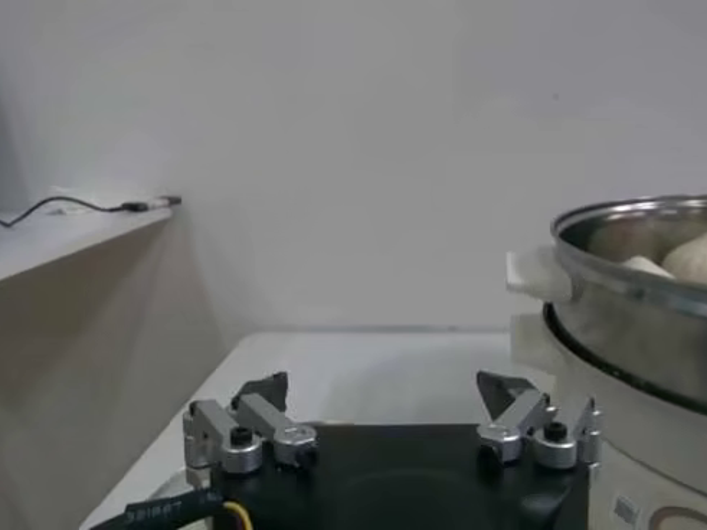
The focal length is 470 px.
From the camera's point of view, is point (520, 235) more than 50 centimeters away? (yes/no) yes
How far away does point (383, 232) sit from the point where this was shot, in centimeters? 68.3 centimeters
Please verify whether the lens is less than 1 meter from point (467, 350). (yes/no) yes
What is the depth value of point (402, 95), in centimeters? 62.7 centimeters
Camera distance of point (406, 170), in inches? 25.7 inches
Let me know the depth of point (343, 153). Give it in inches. 26.0 inches
